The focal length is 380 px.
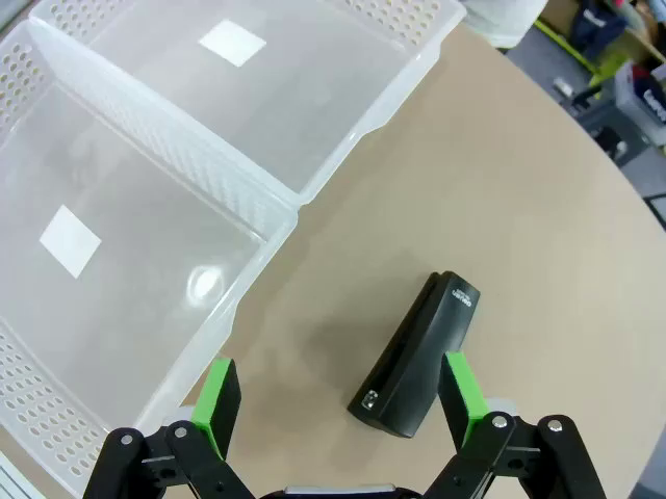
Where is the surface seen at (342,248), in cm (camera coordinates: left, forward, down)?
(-0.6, 26.8, -0.4)

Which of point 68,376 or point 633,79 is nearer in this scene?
point 68,376

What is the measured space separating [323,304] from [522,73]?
30.9 cm

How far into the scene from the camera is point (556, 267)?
0.296 metres

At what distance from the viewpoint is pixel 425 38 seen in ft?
0.906

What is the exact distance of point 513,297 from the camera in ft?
0.934

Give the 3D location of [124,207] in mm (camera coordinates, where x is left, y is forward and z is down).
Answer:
(154, 245, -35)

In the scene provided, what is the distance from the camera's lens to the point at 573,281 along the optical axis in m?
0.298

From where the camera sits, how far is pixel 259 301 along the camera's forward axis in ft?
0.832

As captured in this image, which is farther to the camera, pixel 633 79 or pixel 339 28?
pixel 633 79

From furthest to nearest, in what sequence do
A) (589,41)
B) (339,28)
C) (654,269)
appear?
1. (589,41)
2. (654,269)
3. (339,28)

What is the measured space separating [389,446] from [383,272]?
12.9cm

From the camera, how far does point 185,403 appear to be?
0.761ft

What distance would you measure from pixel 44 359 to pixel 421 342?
0.899 feet

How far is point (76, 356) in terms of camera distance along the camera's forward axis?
0.732 ft

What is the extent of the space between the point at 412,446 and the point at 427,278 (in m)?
0.128

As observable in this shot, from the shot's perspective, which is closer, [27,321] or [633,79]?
[27,321]

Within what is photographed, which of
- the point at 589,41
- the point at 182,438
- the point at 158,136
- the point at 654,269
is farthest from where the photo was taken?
the point at 589,41

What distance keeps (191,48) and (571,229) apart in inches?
14.83

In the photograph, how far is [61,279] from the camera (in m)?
0.229

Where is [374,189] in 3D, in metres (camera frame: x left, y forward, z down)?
(-0.029, 0.279, -0.049)

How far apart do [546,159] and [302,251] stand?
9.68 inches

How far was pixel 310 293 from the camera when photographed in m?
0.260
